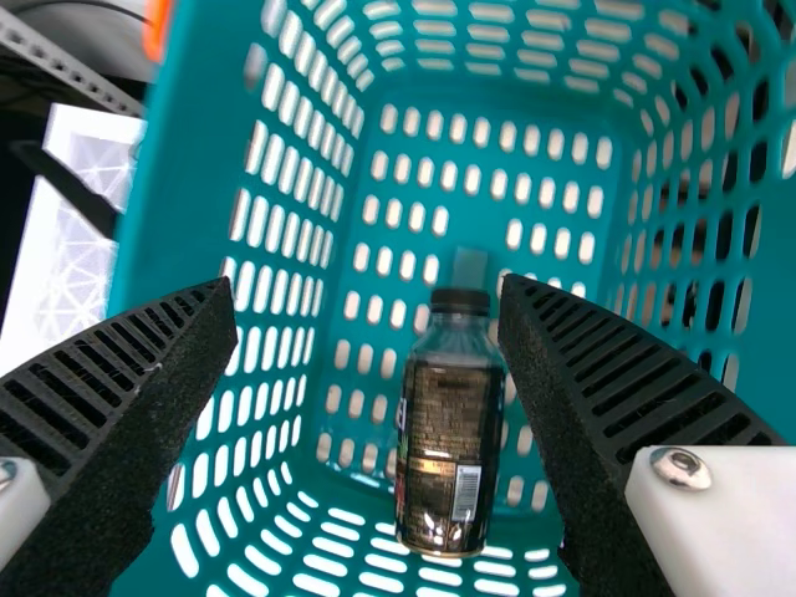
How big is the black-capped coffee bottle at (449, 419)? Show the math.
Actual size: about 16.6 cm
Opposite edges: (440, 555), (458, 289)
Apparent size = sqrt((458 - 440)^2 + (555 - 289)^2) = 267 px
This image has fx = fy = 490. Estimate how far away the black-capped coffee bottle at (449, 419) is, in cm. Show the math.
Distance from the camera = focal length * actual size / apparent size = 490 * 16.6 / 267 = 30.5 cm
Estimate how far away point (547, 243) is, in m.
0.367
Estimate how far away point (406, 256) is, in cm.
38.0
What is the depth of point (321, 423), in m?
0.384
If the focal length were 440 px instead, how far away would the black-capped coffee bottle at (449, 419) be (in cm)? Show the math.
Distance from the camera = focal length * actual size / apparent size = 440 * 16.6 / 267 = 27.4 cm
